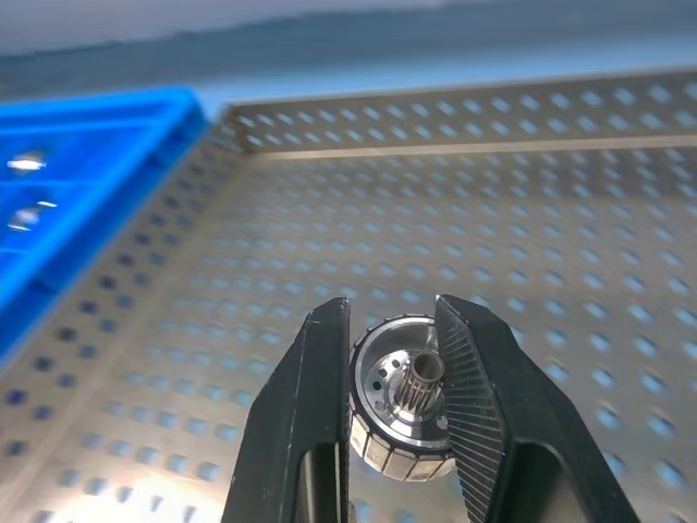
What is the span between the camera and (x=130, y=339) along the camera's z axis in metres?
0.234

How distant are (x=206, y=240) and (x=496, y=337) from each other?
23.3 cm

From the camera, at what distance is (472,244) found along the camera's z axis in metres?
0.226

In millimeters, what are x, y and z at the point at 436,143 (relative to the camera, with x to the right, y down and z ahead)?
(63, -78, 282)

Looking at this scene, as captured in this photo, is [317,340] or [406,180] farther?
[406,180]

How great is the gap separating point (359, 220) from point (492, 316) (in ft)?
0.590

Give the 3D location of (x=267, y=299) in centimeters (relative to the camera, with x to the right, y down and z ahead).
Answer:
(-3.9, 2.0, 23.2)

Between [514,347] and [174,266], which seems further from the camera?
[174,266]

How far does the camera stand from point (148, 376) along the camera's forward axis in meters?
0.215

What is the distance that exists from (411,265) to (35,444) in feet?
0.642

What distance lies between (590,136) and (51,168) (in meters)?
0.371

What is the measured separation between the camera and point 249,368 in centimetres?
20.5

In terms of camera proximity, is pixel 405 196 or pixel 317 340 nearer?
pixel 317 340

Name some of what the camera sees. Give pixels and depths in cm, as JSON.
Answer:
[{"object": "shiny holed roller", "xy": [401, 394], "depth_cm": 9.9}]

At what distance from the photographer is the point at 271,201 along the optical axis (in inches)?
11.39

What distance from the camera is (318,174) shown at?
298 mm

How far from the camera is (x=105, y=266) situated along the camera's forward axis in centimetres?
22.6

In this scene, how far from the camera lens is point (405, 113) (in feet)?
0.907
